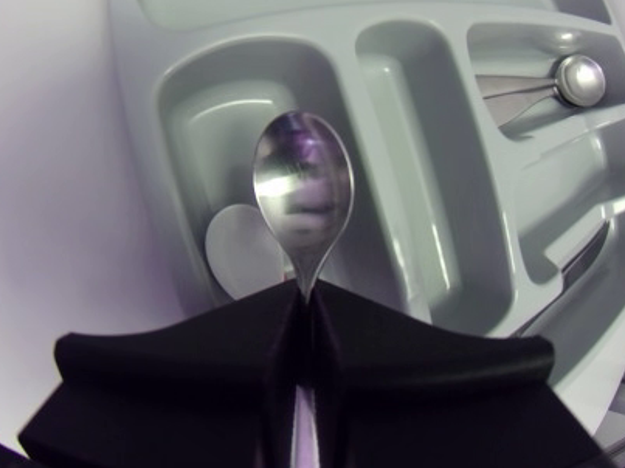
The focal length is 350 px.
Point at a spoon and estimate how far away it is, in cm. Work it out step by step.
Location: (304, 208)
Opposite edges: (279, 117), (330, 251)
Apparent span = √((330 - 279)² + (251 - 117)²) = 143 px
Actual span ≈ 4.0 cm
Depth = focal length · actual span / apparent span = 350 · 4.0 / 143 = 9.8 cm
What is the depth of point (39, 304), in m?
0.104
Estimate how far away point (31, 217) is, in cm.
10.7
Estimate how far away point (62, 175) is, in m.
0.113
